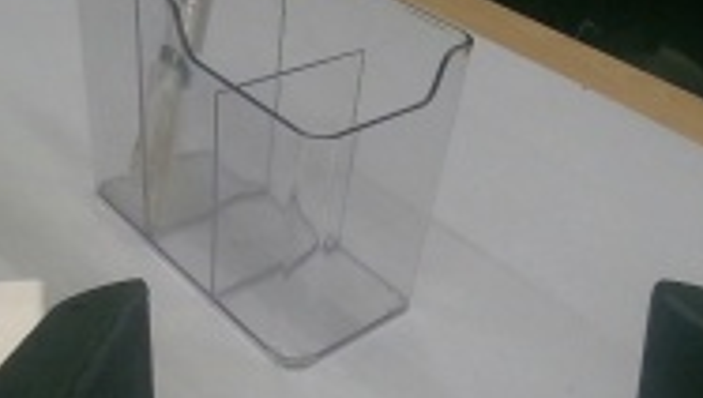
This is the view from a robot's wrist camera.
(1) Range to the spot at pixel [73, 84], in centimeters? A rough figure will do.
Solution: 40
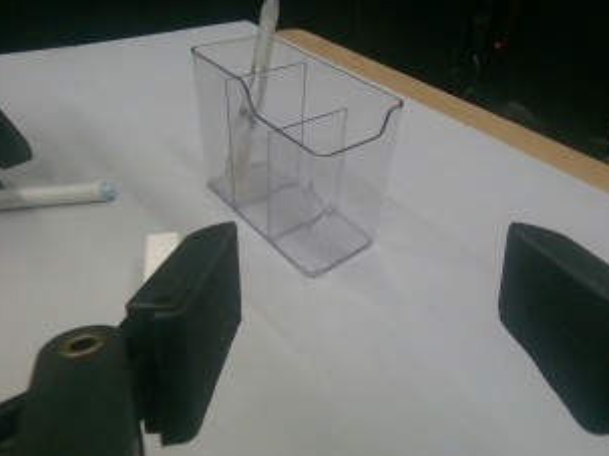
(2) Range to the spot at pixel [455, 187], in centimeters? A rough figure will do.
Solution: 36
